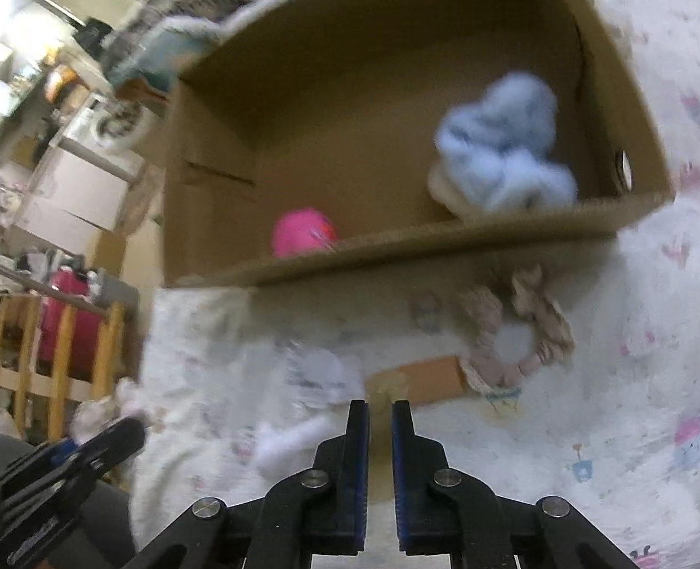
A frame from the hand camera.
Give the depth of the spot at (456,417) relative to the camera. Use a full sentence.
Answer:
The estimated depth of the spot at (456,417) from the camera is 169 millimetres.
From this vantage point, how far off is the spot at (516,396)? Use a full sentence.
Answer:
The spot at (516,396) is at a depth of 155 millimetres.
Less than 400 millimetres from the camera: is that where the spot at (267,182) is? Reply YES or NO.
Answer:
YES.
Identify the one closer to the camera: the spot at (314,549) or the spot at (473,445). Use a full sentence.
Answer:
Between the spot at (314,549) and the spot at (473,445), the lens is nearest to the spot at (314,549).
